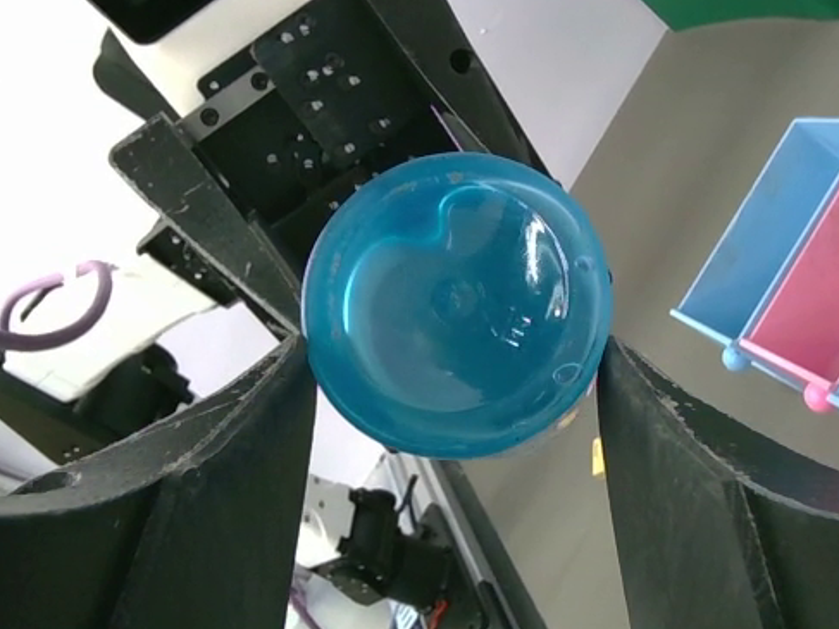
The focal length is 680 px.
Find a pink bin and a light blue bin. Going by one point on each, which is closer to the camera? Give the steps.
Pink bin: at (814, 330), depth ≈ 43.1 cm
Light blue bin: at (764, 236), depth ≈ 49.3 cm
Comparison: 43.1 < 49.3
Closer to the camera: pink bin
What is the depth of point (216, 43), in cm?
21.8
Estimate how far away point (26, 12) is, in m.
0.757
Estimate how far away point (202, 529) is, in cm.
8.1
